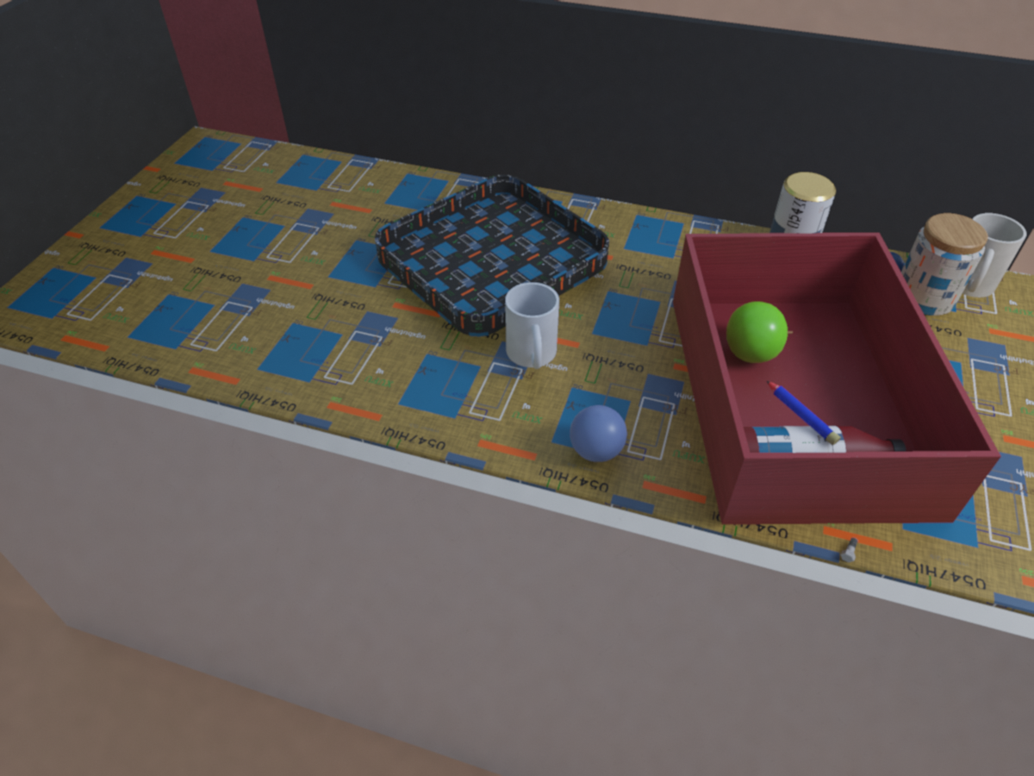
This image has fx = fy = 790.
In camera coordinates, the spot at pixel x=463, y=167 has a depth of 1.74m.
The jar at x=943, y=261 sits 1.05m from the camera.
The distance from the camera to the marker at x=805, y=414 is 0.89m.
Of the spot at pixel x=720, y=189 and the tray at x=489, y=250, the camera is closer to the tray at x=489, y=250.
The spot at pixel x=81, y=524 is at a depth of 1.10m.
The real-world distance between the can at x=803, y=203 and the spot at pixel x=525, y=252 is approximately 0.41m.
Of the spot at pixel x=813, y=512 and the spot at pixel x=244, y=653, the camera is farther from the spot at pixel x=244, y=653.
